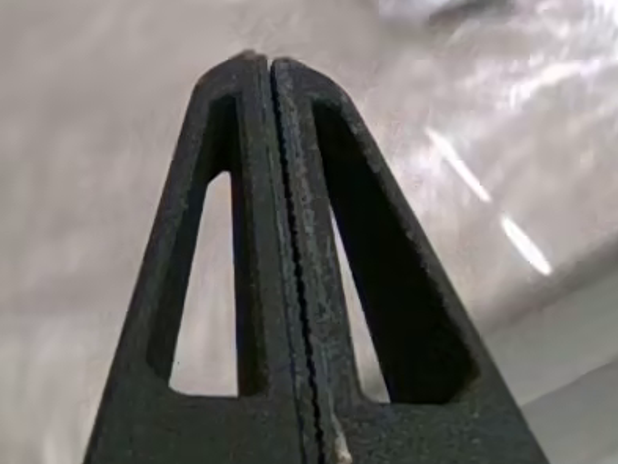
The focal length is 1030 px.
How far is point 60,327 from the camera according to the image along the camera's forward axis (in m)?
0.41

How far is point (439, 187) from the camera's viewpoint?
0.46 metres

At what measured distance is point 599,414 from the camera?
4.332 feet

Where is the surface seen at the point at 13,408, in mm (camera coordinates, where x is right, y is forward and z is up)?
(-114, 387, -67)

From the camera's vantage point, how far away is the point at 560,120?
1.595 ft

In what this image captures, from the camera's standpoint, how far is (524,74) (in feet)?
1.64

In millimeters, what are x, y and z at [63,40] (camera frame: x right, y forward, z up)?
(-122, 490, 96)

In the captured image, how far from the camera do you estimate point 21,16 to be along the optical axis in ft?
1.63

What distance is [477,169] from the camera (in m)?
0.47

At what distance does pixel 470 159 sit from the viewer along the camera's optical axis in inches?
18.54

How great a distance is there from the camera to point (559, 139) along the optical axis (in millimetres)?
481
